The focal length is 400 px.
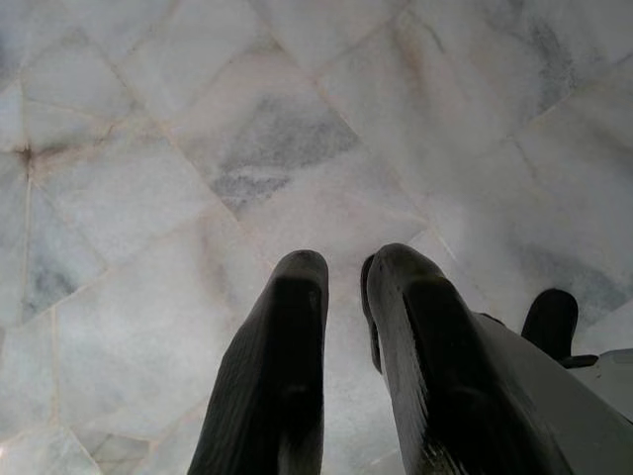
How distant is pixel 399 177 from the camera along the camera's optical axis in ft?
2.218

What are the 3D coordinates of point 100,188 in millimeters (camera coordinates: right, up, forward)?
(-396, 88, 724)

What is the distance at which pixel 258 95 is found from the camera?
0.701 m

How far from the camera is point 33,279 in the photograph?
729 mm

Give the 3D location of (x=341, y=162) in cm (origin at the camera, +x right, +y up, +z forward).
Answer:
(3.8, 12.6, 68.4)

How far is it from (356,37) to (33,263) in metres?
0.708

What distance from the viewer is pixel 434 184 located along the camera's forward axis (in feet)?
2.203

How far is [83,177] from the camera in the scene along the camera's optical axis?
727mm

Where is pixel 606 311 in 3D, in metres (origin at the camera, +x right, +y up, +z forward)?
(0.466, -0.120, 0.648)

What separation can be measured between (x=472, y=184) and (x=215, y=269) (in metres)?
0.461

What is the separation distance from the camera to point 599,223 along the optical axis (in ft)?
2.139

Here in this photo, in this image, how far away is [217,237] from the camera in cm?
70.2

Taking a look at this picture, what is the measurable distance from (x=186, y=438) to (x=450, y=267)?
21.39 inches

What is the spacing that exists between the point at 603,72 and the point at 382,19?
376 millimetres

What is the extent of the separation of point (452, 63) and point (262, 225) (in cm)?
42.3

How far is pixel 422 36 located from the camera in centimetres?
68.2

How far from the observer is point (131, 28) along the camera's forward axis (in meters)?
0.728

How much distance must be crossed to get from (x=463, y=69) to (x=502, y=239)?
0.963ft
